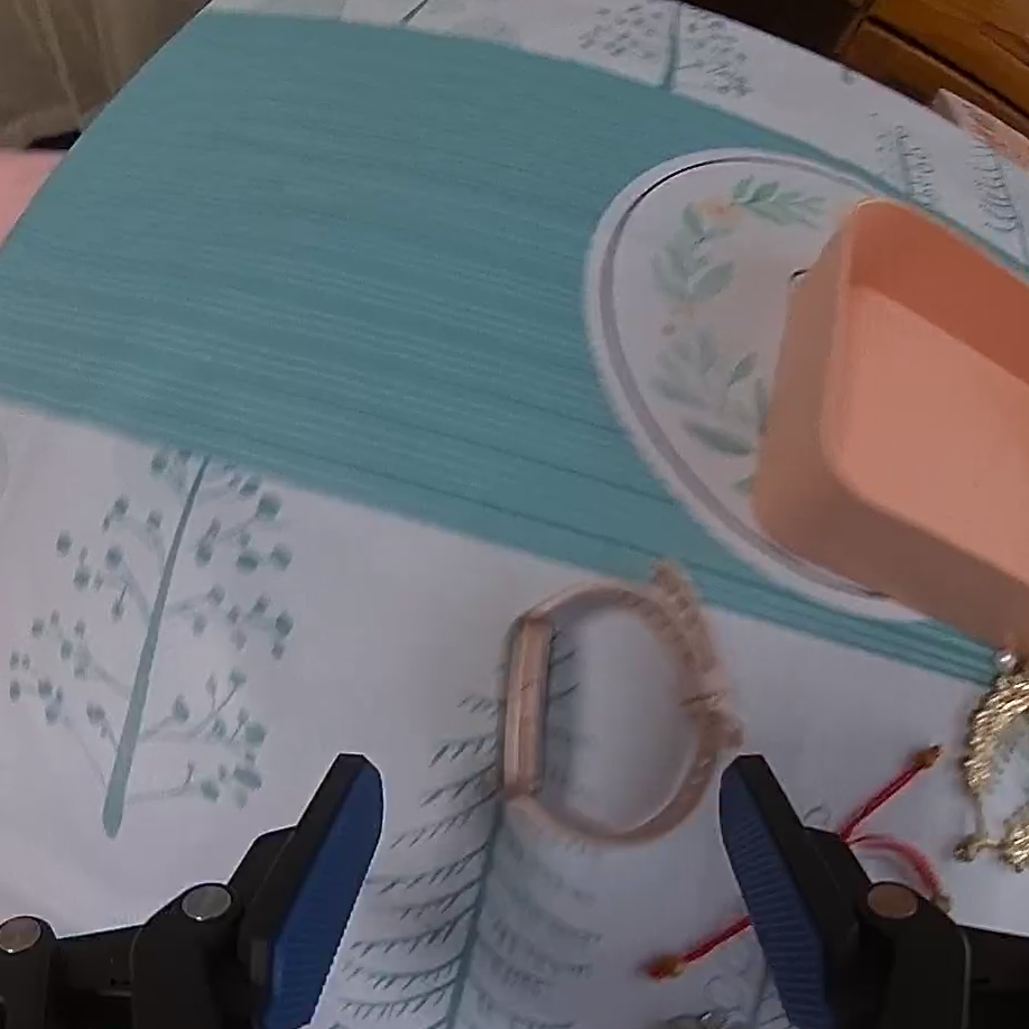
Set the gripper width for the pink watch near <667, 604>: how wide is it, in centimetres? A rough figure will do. 6
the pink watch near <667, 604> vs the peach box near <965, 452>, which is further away peach box
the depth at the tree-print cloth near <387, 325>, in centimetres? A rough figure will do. 19
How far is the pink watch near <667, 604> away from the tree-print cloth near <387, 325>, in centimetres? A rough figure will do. 11
